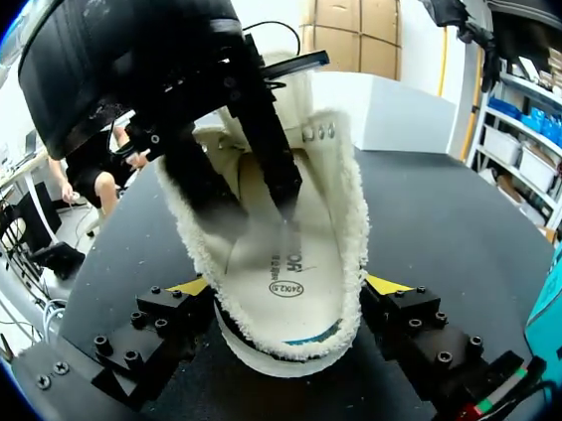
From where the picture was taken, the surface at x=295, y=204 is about 139 mm away.
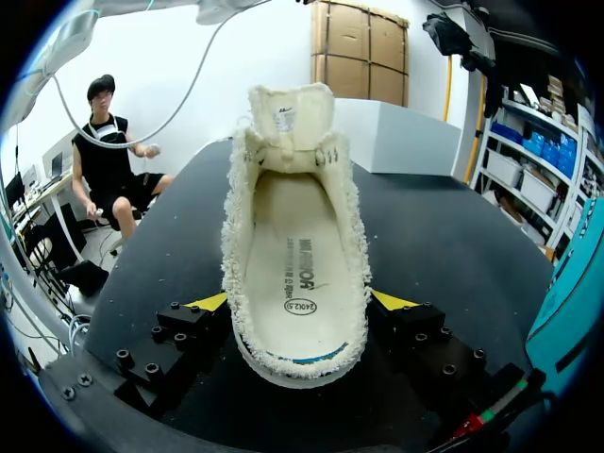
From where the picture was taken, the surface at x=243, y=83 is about 1122 mm away.
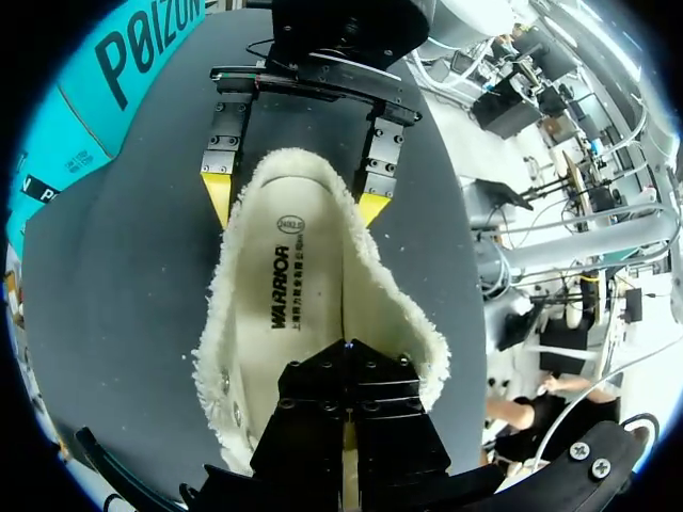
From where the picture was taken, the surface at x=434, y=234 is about 209 mm away.
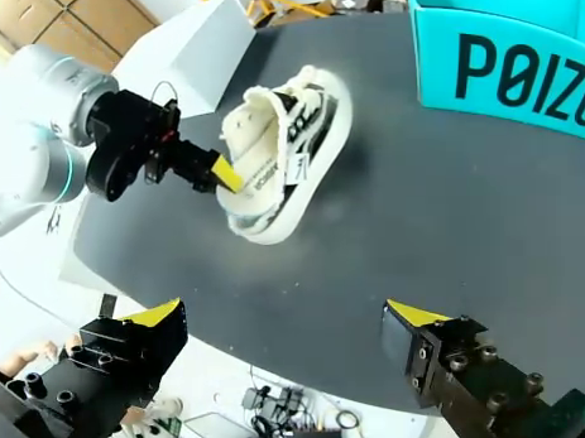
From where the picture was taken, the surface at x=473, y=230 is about 242 mm away.
